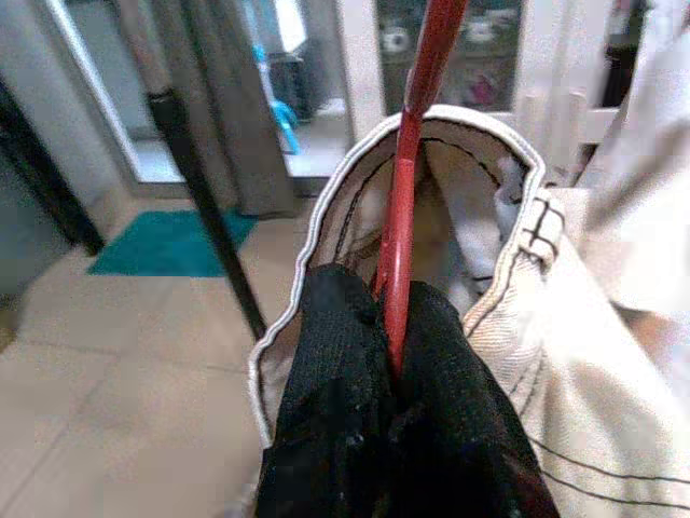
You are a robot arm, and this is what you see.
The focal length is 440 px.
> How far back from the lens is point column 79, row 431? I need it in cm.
Approximately 95.7 cm.
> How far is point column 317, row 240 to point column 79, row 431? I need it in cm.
It comes to 108.6 cm.
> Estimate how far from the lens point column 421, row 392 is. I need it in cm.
Approximately 6.1 cm.
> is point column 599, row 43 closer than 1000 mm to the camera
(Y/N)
Y
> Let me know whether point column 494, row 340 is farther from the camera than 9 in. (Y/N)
N
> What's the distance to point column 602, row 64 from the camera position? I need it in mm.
Its depth is about 699 mm.
